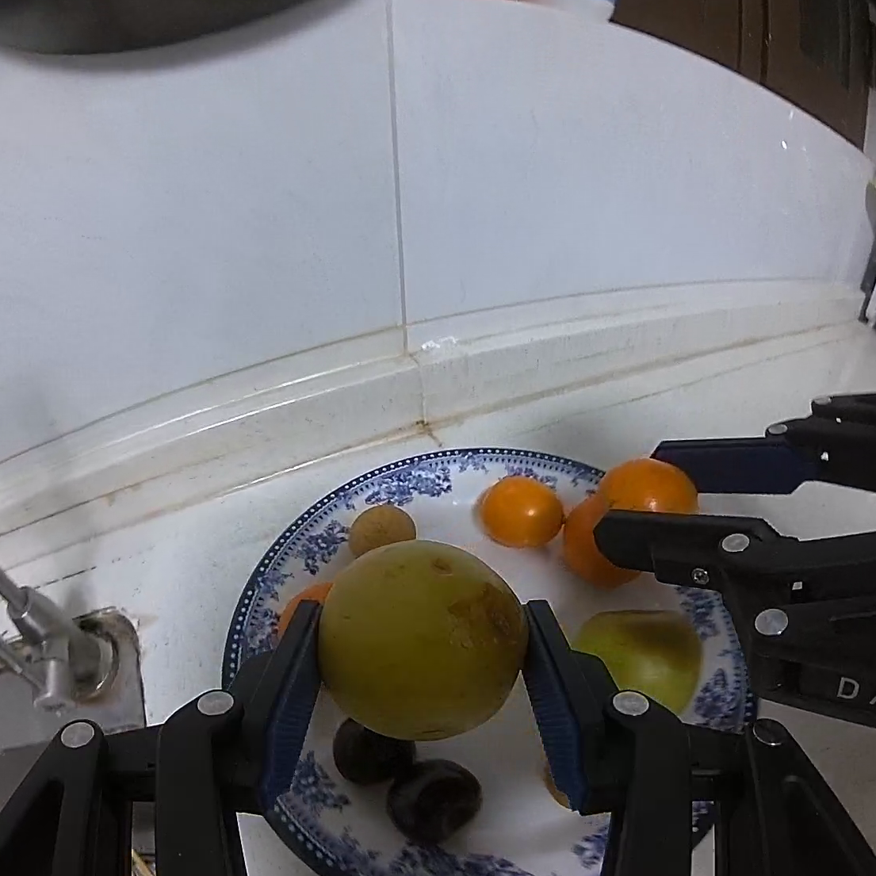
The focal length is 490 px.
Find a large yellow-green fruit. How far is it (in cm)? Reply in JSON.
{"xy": [425, 633], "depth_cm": 8.8}
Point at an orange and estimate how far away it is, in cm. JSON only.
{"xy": [522, 515], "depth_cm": 20.6}
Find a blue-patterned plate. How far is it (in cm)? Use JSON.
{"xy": [522, 866], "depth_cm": 12.0}
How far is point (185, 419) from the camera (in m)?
0.229
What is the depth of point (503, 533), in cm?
21.0
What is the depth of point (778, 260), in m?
0.341
